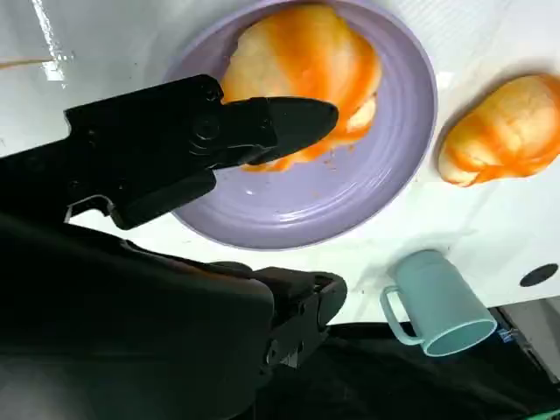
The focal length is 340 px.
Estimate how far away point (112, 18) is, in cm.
17.9
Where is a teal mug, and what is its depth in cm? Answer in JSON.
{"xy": [451, 321], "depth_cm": 32.8}
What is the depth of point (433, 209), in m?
0.343
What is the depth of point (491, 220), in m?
0.375
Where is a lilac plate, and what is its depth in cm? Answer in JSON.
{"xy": [302, 206], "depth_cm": 29.0}
